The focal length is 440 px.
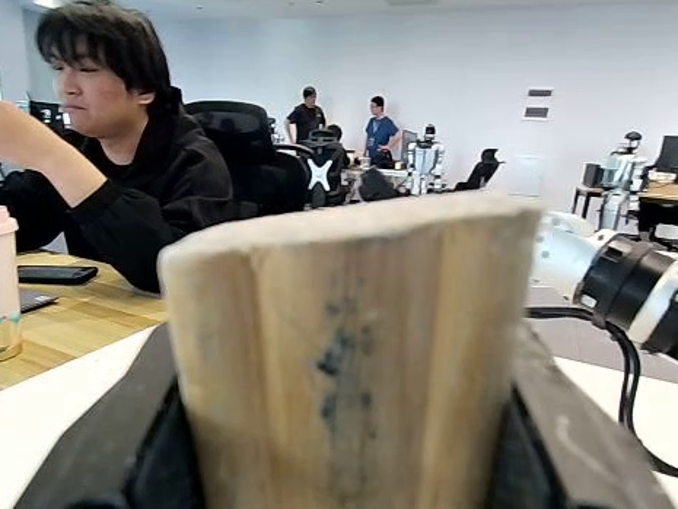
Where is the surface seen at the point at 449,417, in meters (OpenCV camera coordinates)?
(0.016, 0.023, 0.063)

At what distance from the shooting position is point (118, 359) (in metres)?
0.523

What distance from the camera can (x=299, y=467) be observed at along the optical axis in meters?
0.063

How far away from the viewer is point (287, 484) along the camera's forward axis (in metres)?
0.064

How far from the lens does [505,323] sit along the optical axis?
2.41 inches

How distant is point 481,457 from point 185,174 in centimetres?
87.2

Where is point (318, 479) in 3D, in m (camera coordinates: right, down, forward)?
(-0.003, 0.033, 0.064)

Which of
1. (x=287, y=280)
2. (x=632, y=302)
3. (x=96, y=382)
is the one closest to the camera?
(x=287, y=280)

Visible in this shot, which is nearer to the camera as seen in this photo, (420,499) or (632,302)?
(420,499)

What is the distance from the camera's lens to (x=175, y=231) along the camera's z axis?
76.3 centimetres

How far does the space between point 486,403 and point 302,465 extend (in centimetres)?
2.8

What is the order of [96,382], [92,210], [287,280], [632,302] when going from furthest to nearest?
[92,210] → [96,382] → [632,302] → [287,280]

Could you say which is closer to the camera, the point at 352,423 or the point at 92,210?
the point at 352,423

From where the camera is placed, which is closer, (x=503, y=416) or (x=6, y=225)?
(x=503, y=416)

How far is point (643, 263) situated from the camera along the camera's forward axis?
0.312 m

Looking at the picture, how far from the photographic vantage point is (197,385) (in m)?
0.062

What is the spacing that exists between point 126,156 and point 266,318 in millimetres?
933

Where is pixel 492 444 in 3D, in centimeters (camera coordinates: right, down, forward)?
(2.3, 2.8, 6.5)

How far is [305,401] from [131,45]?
2.944ft

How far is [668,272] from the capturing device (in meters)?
0.302

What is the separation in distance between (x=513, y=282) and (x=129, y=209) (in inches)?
28.22

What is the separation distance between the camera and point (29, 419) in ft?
1.336

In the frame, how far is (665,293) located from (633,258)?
0.031 metres
